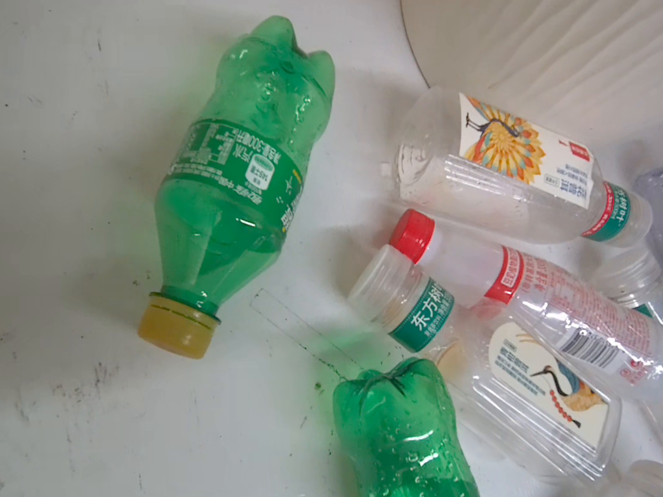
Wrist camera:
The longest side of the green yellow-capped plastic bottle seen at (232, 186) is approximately 15.8 centimeters.
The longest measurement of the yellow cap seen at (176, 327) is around 2.9 centimeters.
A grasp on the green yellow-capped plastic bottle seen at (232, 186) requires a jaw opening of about 5.6 centimeters.
